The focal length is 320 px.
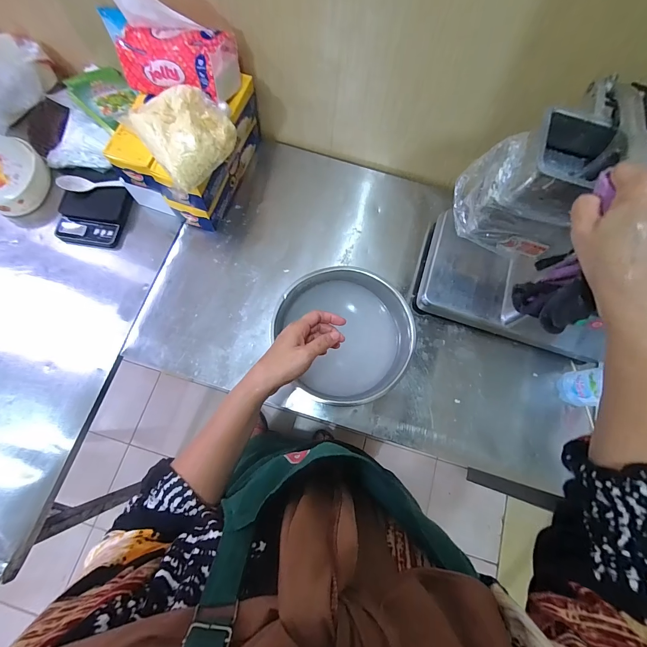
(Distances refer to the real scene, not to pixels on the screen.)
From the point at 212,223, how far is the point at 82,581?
63.2 cm

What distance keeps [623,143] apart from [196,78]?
0.631 m

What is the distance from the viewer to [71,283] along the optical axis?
691mm

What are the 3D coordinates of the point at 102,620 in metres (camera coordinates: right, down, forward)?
(-0.140, 0.188, 0.204)

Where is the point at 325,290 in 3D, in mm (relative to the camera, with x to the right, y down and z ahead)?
(4, -65, 645)

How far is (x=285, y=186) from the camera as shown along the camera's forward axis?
0.790 meters

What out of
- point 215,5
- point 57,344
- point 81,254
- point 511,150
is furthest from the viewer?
point 57,344

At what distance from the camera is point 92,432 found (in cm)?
114.4

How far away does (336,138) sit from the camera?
758 mm

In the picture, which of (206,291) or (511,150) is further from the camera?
(206,291)

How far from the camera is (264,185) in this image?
87.9cm

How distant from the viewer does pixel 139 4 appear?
516 mm

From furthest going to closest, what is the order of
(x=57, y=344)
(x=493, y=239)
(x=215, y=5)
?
(x=57, y=344), (x=215, y=5), (x=493, y=239)

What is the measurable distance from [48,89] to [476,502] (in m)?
1.831

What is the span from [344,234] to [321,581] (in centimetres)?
67.0

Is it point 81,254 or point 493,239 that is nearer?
point 493,239

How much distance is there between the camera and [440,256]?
66.5 cm

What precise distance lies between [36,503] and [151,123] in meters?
0.675

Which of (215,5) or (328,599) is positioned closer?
(328,599)

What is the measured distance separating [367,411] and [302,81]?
671mm

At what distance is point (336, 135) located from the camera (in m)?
0.748

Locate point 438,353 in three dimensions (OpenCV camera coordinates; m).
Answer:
(0.240, 0.063, 0.674)

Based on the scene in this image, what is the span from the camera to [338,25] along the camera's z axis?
1.775 feet
